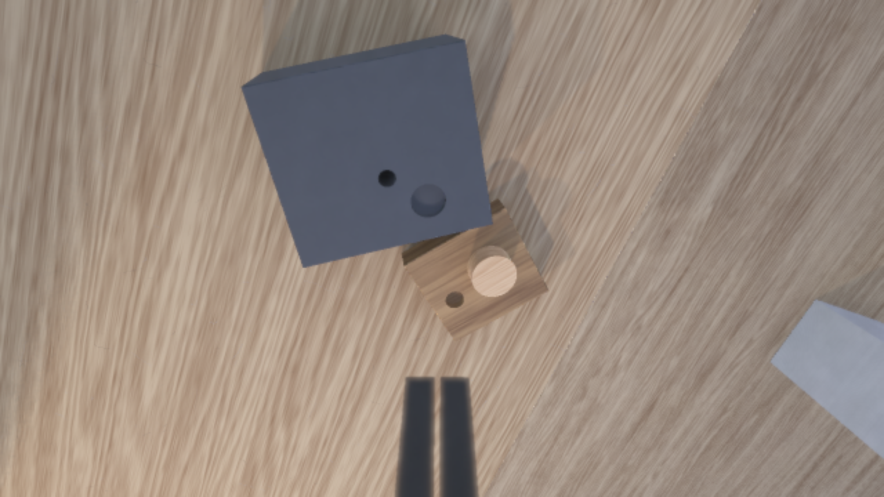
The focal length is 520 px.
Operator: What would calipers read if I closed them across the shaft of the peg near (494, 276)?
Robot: 1.0 inches
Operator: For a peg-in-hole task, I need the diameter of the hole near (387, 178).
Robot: 0.3 inches
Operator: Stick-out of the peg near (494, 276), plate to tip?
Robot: 0.5 inches
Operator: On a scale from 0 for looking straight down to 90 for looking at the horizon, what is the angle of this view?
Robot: 26°
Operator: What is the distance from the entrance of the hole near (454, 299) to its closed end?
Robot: 0.2 inches
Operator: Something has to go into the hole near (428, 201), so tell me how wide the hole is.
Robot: 0.7 inches
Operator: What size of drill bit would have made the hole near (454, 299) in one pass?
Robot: 0.5 inches
